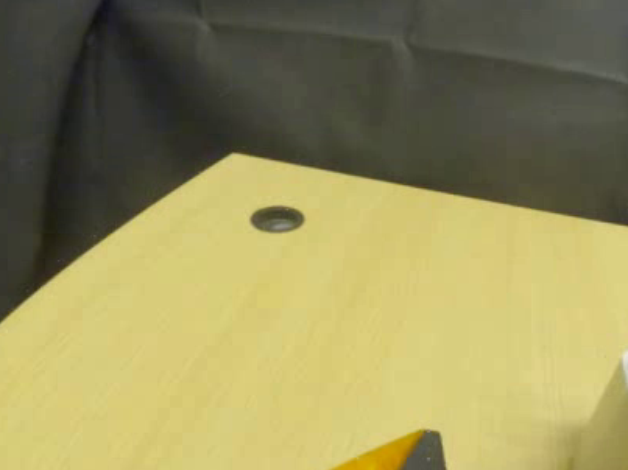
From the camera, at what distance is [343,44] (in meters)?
0.69

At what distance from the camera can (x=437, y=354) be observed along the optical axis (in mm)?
387

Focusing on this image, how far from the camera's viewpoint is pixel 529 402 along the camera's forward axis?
32.7cm

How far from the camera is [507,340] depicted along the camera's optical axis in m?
0.39

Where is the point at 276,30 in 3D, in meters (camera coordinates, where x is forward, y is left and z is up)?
(0.717, 0.083, 0.344)

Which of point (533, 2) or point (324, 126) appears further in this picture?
point (324, 126)

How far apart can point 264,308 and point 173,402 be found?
13.8 cm

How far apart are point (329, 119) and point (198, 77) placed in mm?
254

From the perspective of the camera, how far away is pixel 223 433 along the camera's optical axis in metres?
0.32

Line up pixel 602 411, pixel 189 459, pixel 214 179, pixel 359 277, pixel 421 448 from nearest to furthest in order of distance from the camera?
pixel 421 448
pixel 602 411
pixel 189 459
pixel 359 277
pixel 214 179

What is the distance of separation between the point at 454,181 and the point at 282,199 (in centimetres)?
25.7

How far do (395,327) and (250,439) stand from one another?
0.562ft

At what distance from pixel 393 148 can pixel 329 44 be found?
0.669 ft

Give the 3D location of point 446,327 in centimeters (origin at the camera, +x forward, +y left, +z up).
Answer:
(41.5, -11.1, -9.2)

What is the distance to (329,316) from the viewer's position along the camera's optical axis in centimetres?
43.8

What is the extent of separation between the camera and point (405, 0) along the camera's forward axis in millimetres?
627

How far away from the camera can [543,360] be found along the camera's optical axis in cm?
36.6

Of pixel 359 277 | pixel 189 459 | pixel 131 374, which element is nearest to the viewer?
pixel 189 459

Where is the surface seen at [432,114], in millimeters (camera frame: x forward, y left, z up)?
(682, -162, 196)

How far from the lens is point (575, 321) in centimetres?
40.8

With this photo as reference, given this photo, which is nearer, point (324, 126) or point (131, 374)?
point (131, 374)

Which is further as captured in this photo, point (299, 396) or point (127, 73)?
point (127, 73)

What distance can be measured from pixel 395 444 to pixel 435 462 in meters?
0.01
